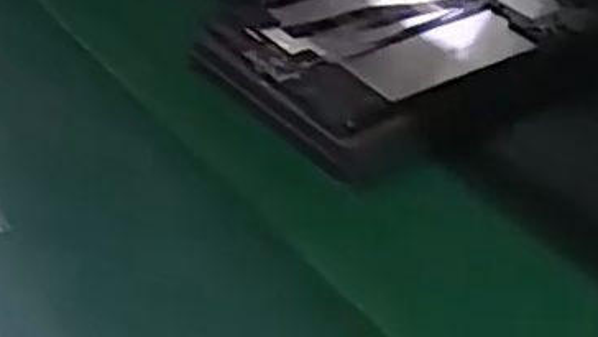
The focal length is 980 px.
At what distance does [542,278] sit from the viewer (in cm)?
48.2

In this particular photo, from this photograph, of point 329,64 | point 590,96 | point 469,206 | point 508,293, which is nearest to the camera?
point 508,293

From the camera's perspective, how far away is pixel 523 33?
2.089ft

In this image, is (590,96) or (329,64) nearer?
(329,64)

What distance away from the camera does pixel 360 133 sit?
54.0 centimetres

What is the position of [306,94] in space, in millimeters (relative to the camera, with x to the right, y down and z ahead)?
(4, -42, 560)

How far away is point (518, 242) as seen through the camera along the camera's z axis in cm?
50.1

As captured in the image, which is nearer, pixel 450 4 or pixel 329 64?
pixel 329 64

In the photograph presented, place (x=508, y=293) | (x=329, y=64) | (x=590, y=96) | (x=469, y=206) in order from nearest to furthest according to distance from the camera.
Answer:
(x=508, y=293), (x=469, y=206), (x=329, y=64), (x=590, y=96)

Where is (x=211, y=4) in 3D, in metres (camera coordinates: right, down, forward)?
(-0.058, -0.108, 0.639)

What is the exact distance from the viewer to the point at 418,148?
0.539 meters

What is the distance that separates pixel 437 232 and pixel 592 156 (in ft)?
0.797

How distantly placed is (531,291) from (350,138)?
131 mm

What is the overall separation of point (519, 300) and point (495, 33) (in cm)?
22.7

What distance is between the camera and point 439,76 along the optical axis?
0.600 m

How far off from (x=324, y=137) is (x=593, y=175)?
255 millimetres

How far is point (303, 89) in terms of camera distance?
0.562 metres

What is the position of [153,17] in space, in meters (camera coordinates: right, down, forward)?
(-0.094, -0.098, 0.630)

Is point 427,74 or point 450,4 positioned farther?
point 450,4

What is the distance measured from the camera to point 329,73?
0.590m

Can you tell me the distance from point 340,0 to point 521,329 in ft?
0.969

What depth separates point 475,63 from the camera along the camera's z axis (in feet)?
2.014

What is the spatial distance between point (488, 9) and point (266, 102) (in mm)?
185
